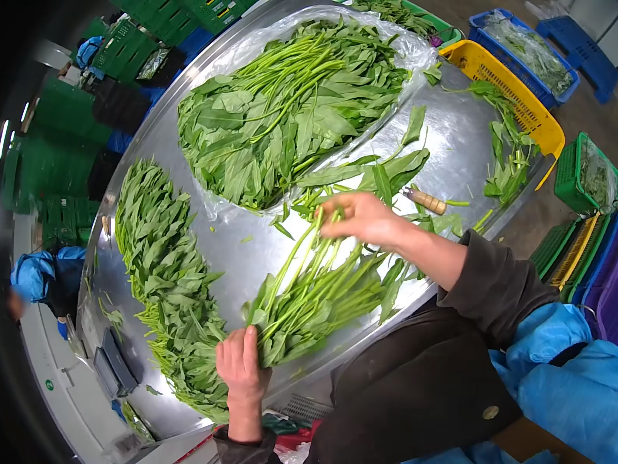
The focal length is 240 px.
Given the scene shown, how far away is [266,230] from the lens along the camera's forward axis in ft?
1.82

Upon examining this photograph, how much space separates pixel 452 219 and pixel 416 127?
0.718 feet

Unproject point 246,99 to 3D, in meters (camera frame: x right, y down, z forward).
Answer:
(-0.142, -0.277, 0.439)

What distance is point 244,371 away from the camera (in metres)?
0.28

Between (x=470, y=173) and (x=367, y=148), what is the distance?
0.24 meters

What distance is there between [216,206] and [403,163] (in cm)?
44.6

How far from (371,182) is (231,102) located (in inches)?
13.90

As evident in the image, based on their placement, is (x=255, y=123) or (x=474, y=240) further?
(x=255, y=123)

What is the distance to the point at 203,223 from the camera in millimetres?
627

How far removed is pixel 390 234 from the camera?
27.6 cm

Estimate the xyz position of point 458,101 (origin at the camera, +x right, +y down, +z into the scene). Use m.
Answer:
(0.354, -0.329, 0.434)

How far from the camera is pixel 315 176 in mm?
503

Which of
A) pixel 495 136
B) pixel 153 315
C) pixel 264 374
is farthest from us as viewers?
pixel 153 315

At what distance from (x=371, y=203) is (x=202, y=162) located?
360mm

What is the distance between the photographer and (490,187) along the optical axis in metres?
0.40

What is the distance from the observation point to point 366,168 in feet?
1.61

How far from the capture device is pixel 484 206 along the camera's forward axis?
0.42 m

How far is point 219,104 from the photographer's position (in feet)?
1.43

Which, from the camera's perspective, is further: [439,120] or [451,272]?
[439,120]

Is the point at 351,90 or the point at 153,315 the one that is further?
the point at 153,315

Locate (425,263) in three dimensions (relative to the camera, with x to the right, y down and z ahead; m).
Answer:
(0.146, 0.040, 0.274)

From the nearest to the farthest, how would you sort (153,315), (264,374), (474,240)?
1. (474,240)
2. (264,374)
3. (153,315)

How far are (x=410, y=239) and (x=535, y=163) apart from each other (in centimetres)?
48.2
